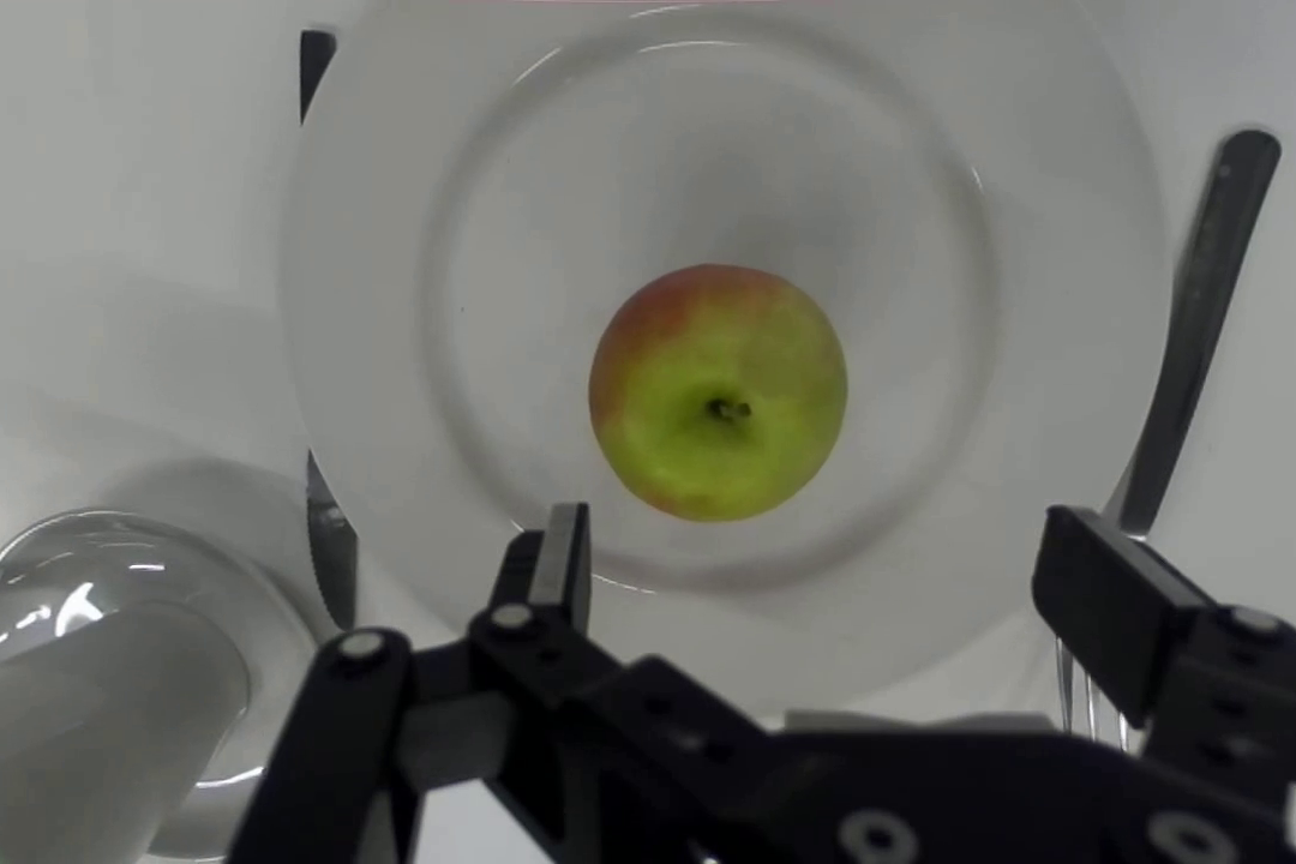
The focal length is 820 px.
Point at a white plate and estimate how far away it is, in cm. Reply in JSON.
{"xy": [372, 240], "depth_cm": 25.8}
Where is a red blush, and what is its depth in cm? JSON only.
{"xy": [658, 312], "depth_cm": 19.9}
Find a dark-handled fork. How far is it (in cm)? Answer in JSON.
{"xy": [1201, 312], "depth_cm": 24.5}
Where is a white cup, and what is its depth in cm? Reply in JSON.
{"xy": [95, 708], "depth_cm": 24.5}
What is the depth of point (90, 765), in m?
0.232
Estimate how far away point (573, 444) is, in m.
0.275
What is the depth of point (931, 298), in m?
0.251
